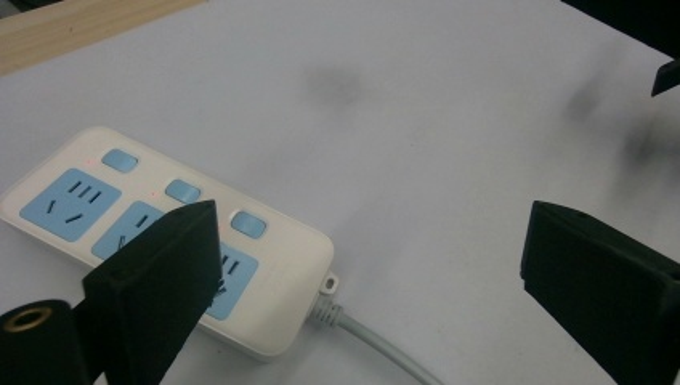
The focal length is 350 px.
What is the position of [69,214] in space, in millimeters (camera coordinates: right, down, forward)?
(-138, 11, 176)

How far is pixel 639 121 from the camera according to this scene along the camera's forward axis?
0.365m

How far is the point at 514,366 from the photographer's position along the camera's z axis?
20.6 centimetres

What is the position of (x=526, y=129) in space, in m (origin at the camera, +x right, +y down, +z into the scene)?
(0.175, -0.060, 0.325)

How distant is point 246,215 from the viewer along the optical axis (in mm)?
195

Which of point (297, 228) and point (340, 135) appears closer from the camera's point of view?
point (297, 228)

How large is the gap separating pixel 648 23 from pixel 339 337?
2.067ft

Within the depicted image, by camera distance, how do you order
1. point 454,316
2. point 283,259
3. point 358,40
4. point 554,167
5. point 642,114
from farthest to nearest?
1. point 642,114
2. point 358,40
3. point 554,167
4. point 454,316
5. point 283,259

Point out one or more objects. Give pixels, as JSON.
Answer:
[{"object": "cable exit", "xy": [324, 308]}]

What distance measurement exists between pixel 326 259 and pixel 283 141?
4.32 inches

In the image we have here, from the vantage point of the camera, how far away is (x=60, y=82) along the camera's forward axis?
253 millimetres

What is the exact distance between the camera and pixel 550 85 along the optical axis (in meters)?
0.369

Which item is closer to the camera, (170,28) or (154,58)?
(154,58)

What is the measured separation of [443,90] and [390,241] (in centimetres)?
17.3

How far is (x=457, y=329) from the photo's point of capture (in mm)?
212

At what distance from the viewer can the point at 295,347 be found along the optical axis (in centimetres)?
19.0

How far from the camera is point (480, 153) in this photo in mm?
296

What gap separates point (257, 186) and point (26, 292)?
134mm
